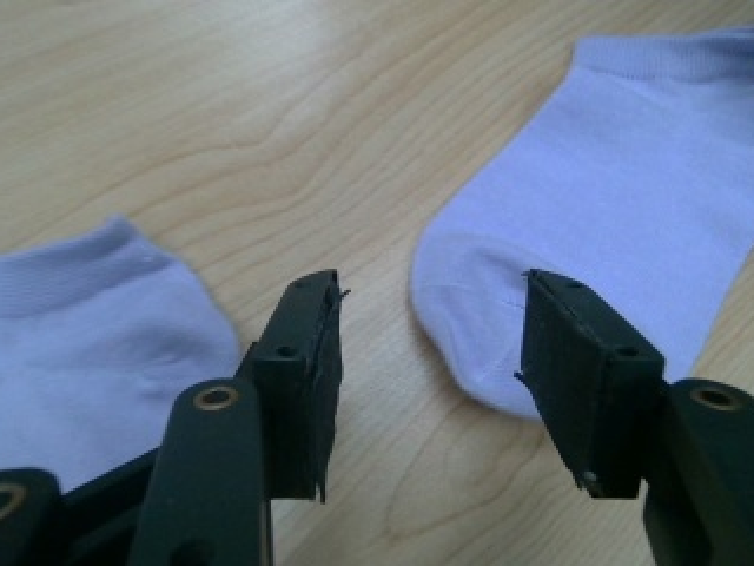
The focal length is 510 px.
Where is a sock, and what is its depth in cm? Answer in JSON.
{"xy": [627, 196], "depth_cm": 16.6}
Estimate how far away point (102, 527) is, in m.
0.062
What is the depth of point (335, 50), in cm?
19.7
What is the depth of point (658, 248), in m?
0.158
